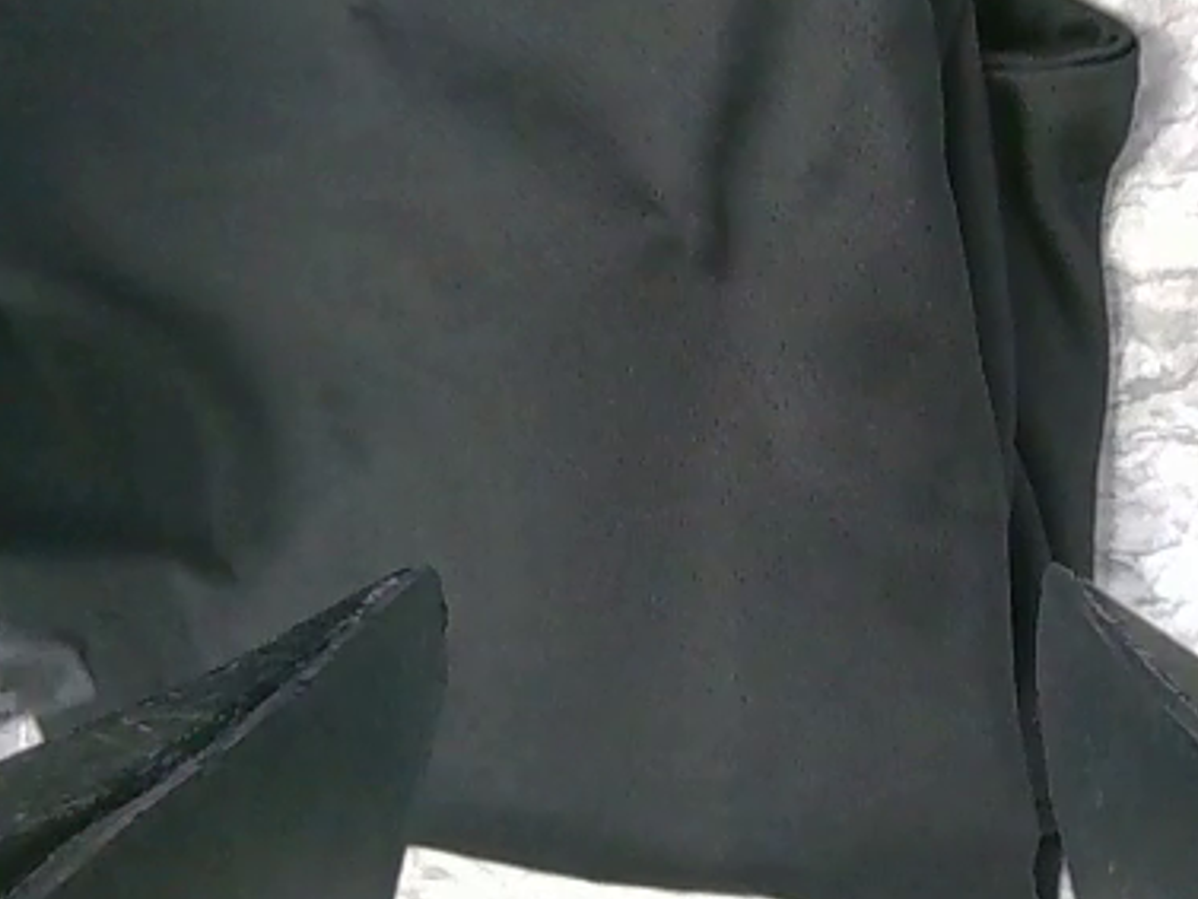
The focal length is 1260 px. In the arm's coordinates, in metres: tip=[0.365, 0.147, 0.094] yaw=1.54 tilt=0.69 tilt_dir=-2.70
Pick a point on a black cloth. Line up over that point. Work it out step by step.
Black cloth: at (516, 166)
Going straight down, the gripper lands at: (861, 488)
Gap right in the image ~ -0.059 m
Gap up in the image ~ 0.048 m
Image right, in the arm's axes = (cos(yaw), sin(yaw)) = (cos(1.54), sin(1.54)) = (0.031, 1.000)
Image up, in the arm's axes = (-sin(yaw), cos(yaw)) = (-1.000, 0.031)
Move = gap right * image right + gap up * image up = -0.059 * (0.031, 1.000) + 0.048 * (-1.000, 0.031) = (-0.050, -0.058) m
New position = tip + move = (0.365, 0.147) + (-0.050, -0.058) = (0.315, 0.089) m
Distance to move = sqrt((-0.050)**2 + (-0.058)**2) = 0.077 m
Lined up before moving (within 0.02 m)? 0.077 >= 0.02, so no
